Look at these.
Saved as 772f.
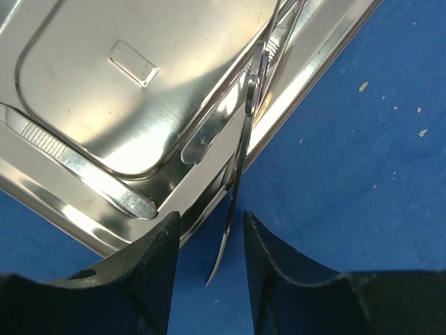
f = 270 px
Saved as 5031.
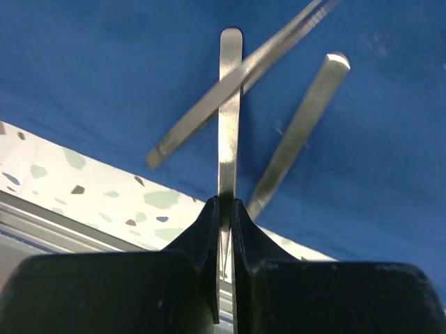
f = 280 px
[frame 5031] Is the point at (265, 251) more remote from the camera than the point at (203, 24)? No
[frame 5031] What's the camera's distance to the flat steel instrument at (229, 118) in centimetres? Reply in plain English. It's 13.2 centimetres away.
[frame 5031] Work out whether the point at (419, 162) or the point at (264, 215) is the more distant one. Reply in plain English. The point at (264, 215).
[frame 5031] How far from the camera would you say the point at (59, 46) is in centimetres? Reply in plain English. 13.3 centimetres, roughly.
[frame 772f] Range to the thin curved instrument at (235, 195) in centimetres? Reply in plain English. Its depth is about 15.9 centimetres.
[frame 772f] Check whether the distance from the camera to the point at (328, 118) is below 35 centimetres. Yes
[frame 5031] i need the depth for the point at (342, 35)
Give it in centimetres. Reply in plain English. Roughly 10.6 centimetres.
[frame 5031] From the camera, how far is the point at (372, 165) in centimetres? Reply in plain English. It's 14.0 centimetres away.
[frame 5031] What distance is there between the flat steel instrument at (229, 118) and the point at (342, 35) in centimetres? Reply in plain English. I get 5.9 centimetres.
